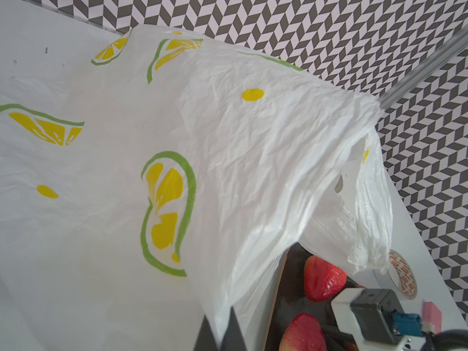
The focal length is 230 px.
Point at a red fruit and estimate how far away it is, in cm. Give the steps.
Pixel: (302, 349)
Edge pixels: (284, 334), (326, 349)
Span in the image = sqrt((326 - 284)**2 + (349 - 334)**2) = 45 px
Physical span ~ 5.5 cm
Depth = focal length * physical span / span in the image = 230 * 5.5 / 45 = 28.1 cm
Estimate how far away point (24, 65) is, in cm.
33.9
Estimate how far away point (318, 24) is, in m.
0.534
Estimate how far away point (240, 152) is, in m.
0.109
